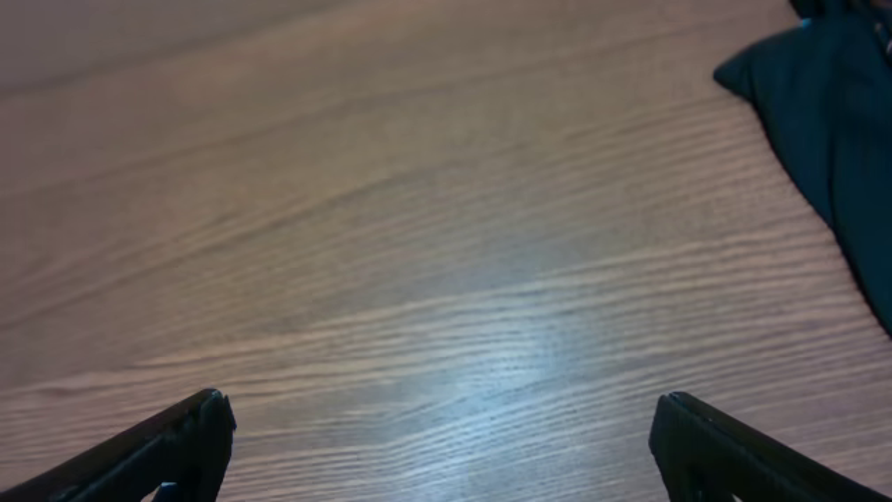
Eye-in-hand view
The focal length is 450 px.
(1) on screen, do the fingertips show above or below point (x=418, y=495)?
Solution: In the image, the fingertips are above point (x=418, y=495).
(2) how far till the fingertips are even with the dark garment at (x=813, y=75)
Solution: In the gripper's forward direction, the gap from the tips to the dark garment at (x=813, y=75) measures 11.5 in.
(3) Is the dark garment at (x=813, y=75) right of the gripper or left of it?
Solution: The dark garment at (x=813, y=75) is positioned to the gripper's right.
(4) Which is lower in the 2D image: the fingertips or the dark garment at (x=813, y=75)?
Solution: In the 2D image, the fingertips appear lower than the dark garment at (x=813, y=75).
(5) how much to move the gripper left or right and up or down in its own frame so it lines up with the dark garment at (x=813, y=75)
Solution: To line the gripper up with the dark garment at (x=813, y=75) in its own frame, it should move 11.0 in right and 2.0 in up.
